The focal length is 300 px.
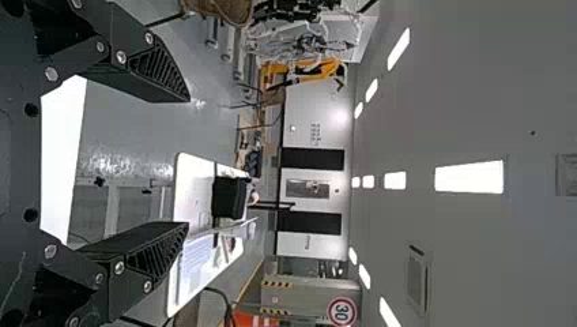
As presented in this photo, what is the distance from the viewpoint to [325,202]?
32.674 feet

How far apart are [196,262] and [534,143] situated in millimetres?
2281

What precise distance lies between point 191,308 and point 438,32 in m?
4.072

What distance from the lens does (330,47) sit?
3872 millimetres

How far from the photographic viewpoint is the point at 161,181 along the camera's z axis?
239.9 cm

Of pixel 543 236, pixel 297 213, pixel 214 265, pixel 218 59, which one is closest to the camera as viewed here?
pixel 214 265

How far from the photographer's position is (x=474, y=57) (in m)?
2.835

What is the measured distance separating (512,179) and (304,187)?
792.8 cm

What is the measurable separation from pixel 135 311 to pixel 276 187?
8121 millimetres

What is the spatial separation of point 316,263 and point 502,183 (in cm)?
846.1

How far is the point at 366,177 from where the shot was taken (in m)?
7.801

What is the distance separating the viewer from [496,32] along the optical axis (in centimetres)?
250.8

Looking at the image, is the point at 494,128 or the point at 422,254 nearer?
the point at 494,128

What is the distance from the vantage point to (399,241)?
4887 millimetres

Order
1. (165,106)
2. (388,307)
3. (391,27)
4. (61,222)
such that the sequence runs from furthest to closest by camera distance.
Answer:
(391,27), (388,307), (165,106), (61,222)

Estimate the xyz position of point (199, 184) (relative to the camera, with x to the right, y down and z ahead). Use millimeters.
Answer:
(-392, 97, 1290)

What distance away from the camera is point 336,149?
9.804m

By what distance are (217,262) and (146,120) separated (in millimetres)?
1199

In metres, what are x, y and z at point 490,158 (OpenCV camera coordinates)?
(1.730, -0.032, 2.505)

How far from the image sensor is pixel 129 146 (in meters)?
1.964

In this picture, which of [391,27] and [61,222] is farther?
[391,27]

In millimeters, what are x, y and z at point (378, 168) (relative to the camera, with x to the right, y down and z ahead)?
(2014, 131, 6589)

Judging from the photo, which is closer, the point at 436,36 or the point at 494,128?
the point at 494,128
